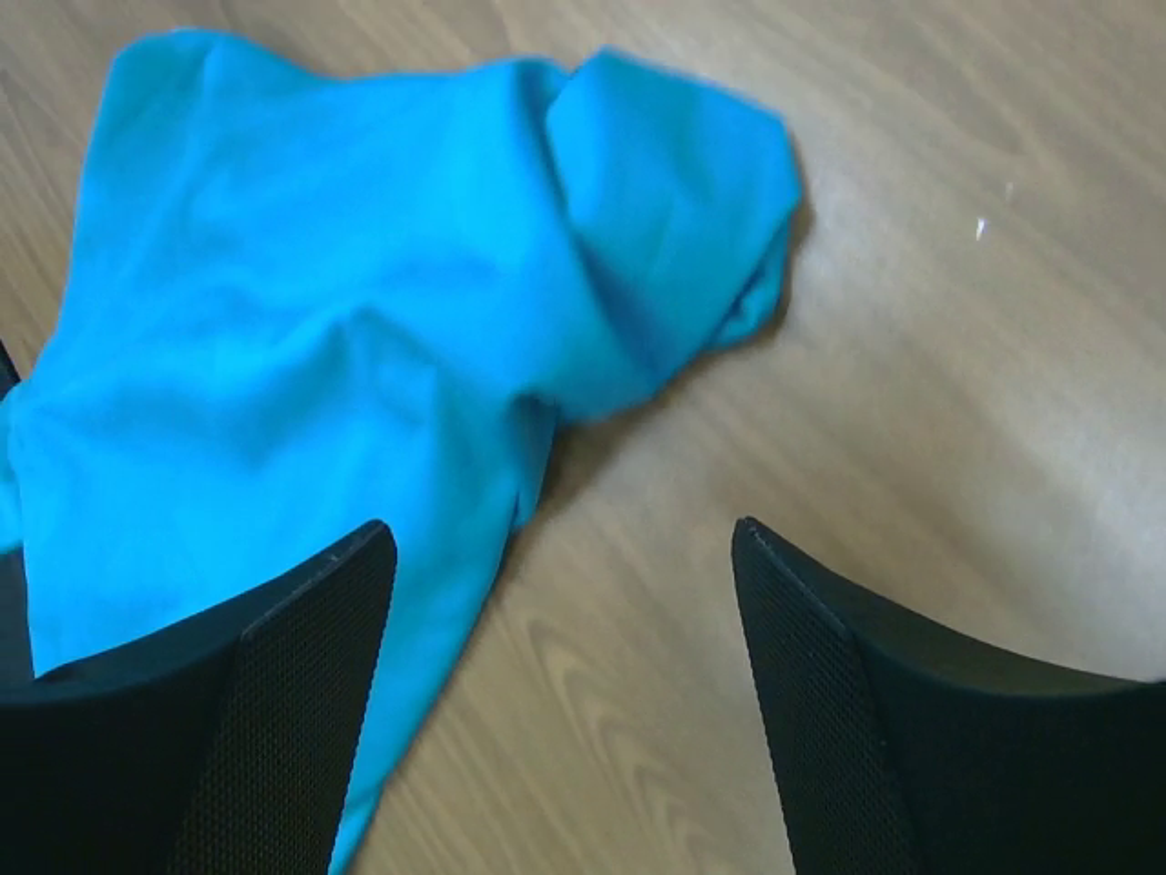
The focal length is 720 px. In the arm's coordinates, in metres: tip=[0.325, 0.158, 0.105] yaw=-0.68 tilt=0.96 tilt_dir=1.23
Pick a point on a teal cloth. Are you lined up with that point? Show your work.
Teal cloth: at (277, 190)
Going straight down, the gripper lands at: (690, 503)
Offset right in the picture ~ -0.149 m
Offset up in the picture ~ 0.117 m
Picture right, in the arm's axes = (cos(yaw), sin(yaw)) = (cos(-0.68), sin(-0.68)) = (0.778, -0.629)
Picture up, in the arm's axes = (-sin(yaw), cos(yaw)) = (0.629, 0.778)
Move = offset right * picture right + offset up * picture up = -0.149 * (0.778, -0.629) + 0.117 * (0.629, 0.778) = (-0.042, 0.185) m
New position = tip + move = (0.325, 0.158) + (-0.042, 0.185) = (0.283, 0.343) m
Length of the move = sqrt((-0.042)**2 + 0.185**2) = 0.190 m
Lined up (within 0.02 m)? 0.190 >= 0.02, so no
